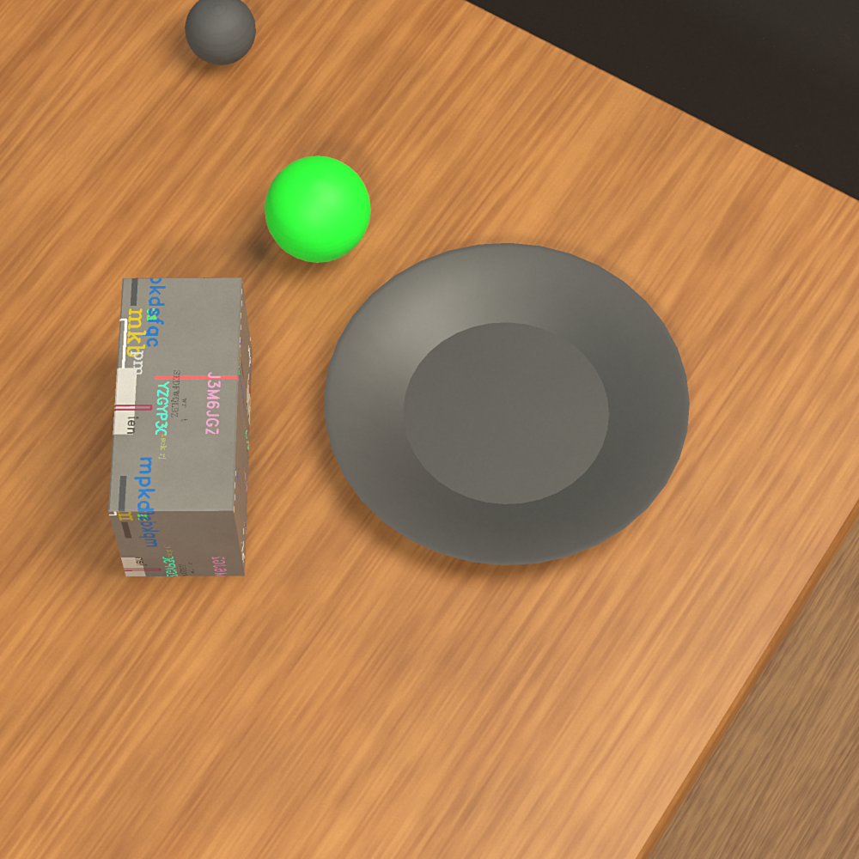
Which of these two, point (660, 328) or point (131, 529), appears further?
point (660, 328)

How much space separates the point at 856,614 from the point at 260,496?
78.3 centimetres

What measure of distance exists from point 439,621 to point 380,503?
0.067 m

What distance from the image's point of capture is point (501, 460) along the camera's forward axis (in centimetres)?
130.4

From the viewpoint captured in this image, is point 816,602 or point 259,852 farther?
point 816,602

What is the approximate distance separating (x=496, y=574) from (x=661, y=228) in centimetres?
22.7

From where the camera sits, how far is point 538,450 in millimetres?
1306

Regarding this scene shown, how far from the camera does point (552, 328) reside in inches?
52.72

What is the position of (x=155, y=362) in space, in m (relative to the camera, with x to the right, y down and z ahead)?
(-0.136, -0.033, 1.248)

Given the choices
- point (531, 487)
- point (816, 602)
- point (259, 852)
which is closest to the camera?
point (259, 852)

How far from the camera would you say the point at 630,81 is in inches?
77.84

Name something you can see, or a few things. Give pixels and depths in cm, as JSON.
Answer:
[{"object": "plate", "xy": [506, 404], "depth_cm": 131.9}]

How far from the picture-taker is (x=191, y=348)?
125.1cm

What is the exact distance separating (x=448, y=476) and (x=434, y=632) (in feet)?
0.283

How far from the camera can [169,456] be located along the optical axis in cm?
122.3

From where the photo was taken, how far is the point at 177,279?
1.270 meters

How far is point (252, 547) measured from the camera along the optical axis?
128.6 centimetres

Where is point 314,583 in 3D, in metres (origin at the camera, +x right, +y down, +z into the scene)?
(-0.058, 0.078, 1.277)
